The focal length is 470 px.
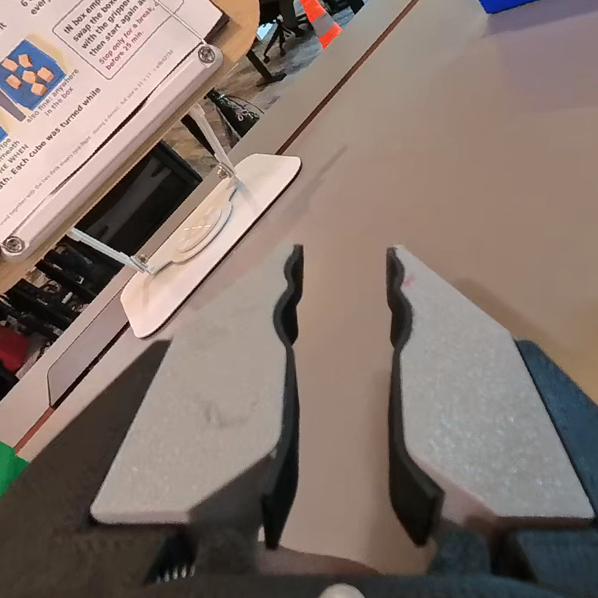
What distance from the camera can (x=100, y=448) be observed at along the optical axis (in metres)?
0.076

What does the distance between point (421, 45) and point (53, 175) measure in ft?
1.132

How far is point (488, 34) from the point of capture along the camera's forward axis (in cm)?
35.7

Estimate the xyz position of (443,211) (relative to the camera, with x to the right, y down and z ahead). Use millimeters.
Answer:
(85, -52, 259)

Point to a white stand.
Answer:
[212,235]

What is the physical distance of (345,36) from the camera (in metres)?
0.641

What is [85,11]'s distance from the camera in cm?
34.1

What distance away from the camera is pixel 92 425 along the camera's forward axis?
80 millimetres

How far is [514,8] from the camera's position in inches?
14.01

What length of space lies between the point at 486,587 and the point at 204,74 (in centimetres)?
37.6

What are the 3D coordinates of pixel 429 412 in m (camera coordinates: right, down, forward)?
(0.023, 0.019, 0.077)

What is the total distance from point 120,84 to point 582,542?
15.01 inches

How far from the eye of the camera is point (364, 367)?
0.227 meters

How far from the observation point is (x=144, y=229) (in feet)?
6.528

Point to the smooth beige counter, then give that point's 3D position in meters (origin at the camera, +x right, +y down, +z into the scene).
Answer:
(573, 217), at (0.123, -0.037, 0.194)
